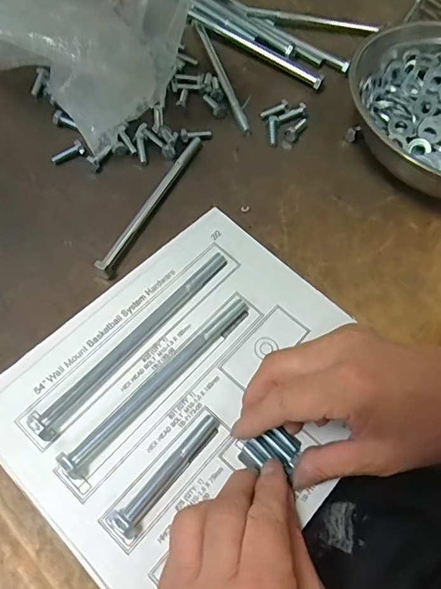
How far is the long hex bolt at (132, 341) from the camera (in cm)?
31.0
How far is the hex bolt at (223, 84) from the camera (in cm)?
48.7
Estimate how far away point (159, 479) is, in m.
0.26
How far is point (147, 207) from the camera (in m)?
0.40
